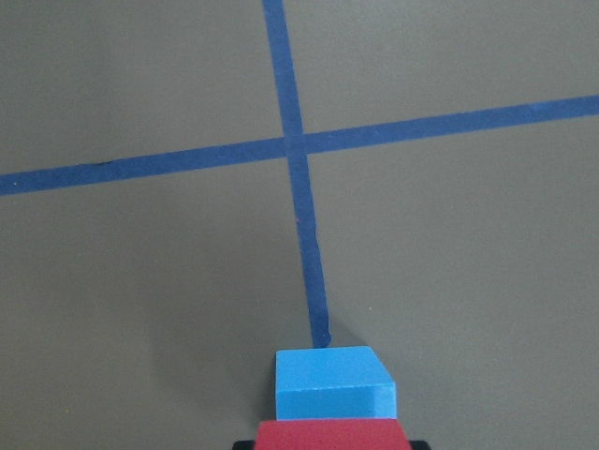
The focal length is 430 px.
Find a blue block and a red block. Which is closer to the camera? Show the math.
Blue block: at (333, 379), depth ≈ 17.6 cm
Red block: at (328, 435), depth ≈ 13.4 cm
Depths: 13.4 < 17.6
Closer: red block
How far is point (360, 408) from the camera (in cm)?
16.6
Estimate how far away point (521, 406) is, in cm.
22.5
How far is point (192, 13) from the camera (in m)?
0.209
